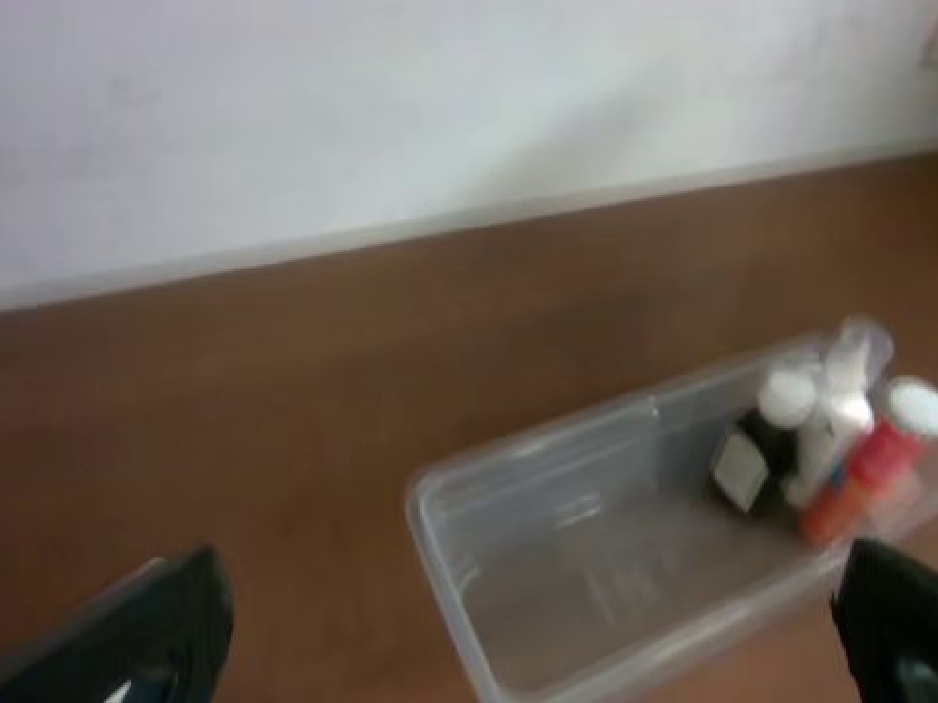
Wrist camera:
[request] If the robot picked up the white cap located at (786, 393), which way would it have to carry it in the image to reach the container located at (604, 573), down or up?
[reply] down
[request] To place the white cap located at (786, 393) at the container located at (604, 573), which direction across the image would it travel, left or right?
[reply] left
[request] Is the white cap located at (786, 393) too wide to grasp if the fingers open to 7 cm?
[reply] no
